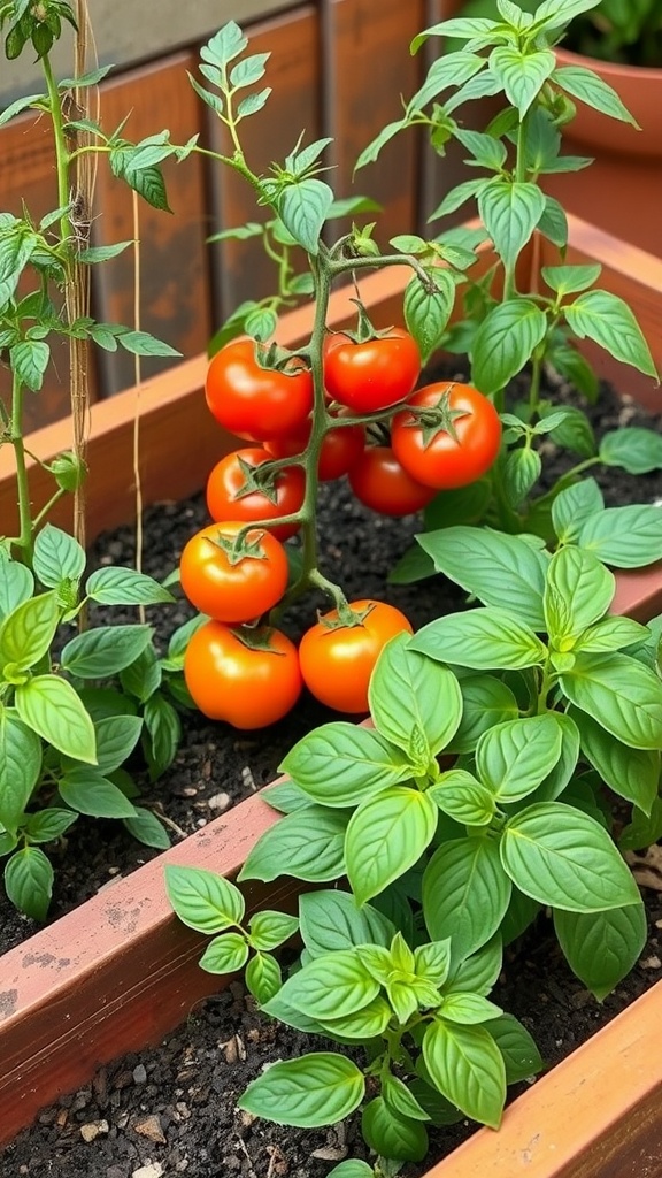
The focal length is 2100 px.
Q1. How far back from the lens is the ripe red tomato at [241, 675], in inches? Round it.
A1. 47

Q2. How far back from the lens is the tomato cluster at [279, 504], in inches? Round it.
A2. 48

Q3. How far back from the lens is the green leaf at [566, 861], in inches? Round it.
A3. 41

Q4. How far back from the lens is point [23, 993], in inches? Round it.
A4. 42

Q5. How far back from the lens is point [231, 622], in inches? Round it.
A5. 47

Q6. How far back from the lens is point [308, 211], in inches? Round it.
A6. 41

